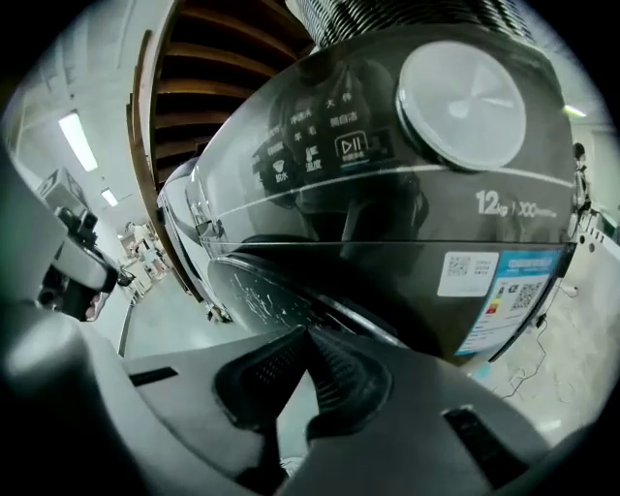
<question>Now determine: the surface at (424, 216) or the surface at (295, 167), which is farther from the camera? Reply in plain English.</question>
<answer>It's the surface at (295, 167).</answer>
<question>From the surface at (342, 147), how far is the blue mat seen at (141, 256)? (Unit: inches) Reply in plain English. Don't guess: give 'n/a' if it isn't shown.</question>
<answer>n/a</answer>
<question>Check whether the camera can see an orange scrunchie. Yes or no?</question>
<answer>no</answer>
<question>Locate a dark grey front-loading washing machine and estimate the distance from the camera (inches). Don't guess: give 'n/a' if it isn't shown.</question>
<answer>(387, 184), 2.7 inches</answer>
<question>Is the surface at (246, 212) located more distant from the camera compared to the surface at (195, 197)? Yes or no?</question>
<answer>no</answer>
